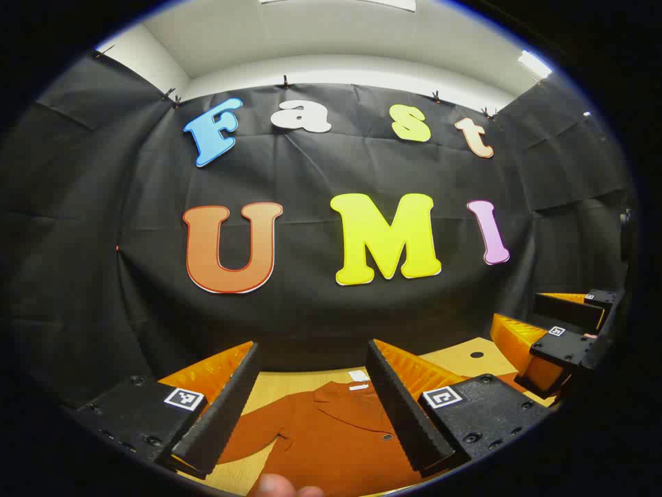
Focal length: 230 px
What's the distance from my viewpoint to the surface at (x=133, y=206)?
~54.1 centimeters
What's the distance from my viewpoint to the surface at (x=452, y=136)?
~76.7 centimeters
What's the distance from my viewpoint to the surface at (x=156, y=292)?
~54.0 centimeters
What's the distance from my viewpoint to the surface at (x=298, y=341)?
~59.2 centimeters
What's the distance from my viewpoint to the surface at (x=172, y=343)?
~55.0 centimeters
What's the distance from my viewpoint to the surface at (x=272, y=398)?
~44.7 centimeters
